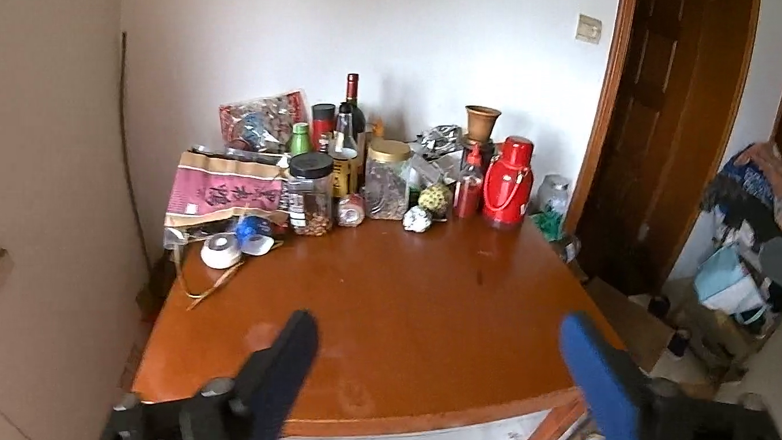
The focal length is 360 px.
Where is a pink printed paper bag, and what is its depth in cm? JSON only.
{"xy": [227, 195], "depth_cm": 65.0}
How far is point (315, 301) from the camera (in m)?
0.539
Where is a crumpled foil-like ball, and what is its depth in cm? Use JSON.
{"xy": [418, 218], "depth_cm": 73.1}
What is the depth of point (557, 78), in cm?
99.0
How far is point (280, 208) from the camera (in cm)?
67.2
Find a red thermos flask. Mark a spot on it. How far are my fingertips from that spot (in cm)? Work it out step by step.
Where the fingertips would meet: pixel (440, 313), depth ≈ 13.1 cm
Red thermos flask: pixel (507, 184), depth ≈ 74.3 cm
Forward = object depth − fingertip depth = 74.3 − 13.1 = 61.2 cm
Right of the fingertips ≈ 14.3 cm
Down from the fingertips ≈ -11.3 cm
Straight-line distance = √(forward² + right² + down²) = √(61.2² + 14.3² + (-11.3)²) = 63.9 cm
